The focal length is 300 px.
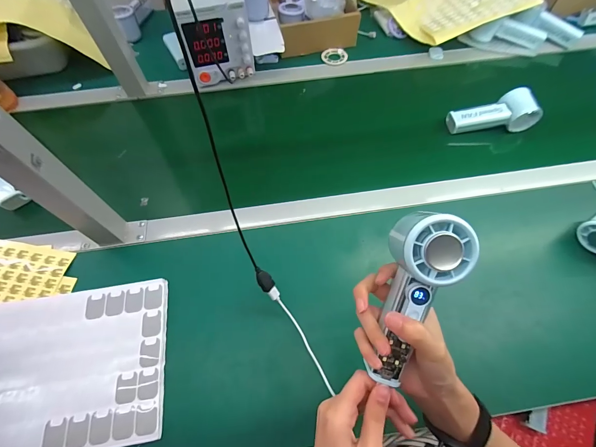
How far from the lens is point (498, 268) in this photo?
0.443 metres

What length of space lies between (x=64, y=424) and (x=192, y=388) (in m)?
0.149

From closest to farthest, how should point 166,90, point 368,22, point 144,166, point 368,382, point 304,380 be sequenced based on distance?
1. point 368,382
2. point 304,380
3. point 166,90
4. point 368,22
5. point 144,166

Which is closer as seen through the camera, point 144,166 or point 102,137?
point 102,137

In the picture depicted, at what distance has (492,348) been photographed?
415 mm

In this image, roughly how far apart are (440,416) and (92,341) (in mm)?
428

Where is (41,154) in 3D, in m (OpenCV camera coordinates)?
(-0.276, -0.075, 0.326)

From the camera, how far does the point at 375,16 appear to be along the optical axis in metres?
0.751

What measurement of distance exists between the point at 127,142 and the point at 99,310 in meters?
0.796

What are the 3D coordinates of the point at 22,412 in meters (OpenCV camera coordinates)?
(-0.338, 0.232, 0.371)

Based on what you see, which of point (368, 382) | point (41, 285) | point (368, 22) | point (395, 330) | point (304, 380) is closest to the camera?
point (395, 330)

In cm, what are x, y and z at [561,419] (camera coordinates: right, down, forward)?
(53.3, 39.7, 61.1)

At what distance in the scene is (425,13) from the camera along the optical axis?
713mm

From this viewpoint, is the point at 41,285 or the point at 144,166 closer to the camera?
the point at 41,285

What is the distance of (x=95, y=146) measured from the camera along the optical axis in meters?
0.937

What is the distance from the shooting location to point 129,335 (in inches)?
15.96

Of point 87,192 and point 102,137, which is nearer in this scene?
point 87,192

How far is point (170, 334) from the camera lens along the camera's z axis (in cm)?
41.7

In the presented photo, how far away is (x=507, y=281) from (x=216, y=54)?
639 millimetres

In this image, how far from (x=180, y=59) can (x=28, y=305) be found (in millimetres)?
560

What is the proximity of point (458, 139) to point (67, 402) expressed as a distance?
84.6 cm

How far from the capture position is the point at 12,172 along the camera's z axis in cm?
30.9

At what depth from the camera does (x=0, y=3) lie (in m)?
0.631
